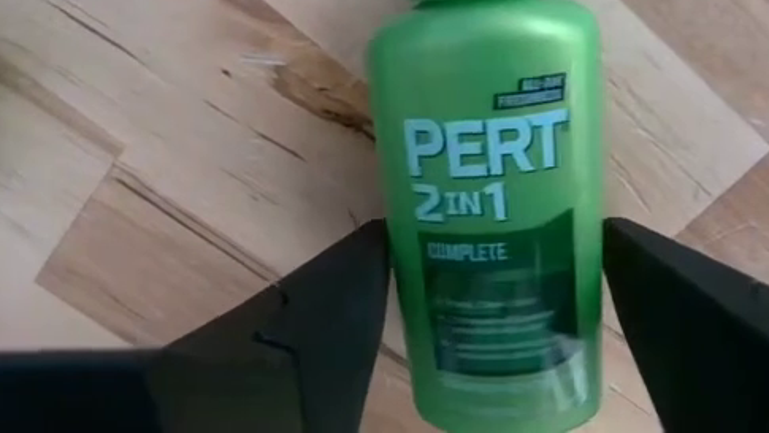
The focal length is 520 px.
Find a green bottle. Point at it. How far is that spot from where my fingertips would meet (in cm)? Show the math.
Where the fingertips would meet: at (506, 236), depth ≈ 10.9 cm
Green bottle: at (484, 61), depth ≈ 7.5 cm
Ahead = object depth − fingertip depth = 7.5 − 10.9 = -3.4 cm
Right of the fingertips ≈ -0.7 cm
Down from the fingertips ≈ -3.1 cm
Distance = √(ahead² + right² + down²) = √((-3.4)² + (-0.7)² + (-3.1)²) = 4.7 cm
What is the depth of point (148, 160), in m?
0.109
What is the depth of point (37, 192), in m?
0.112
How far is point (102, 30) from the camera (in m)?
0.101
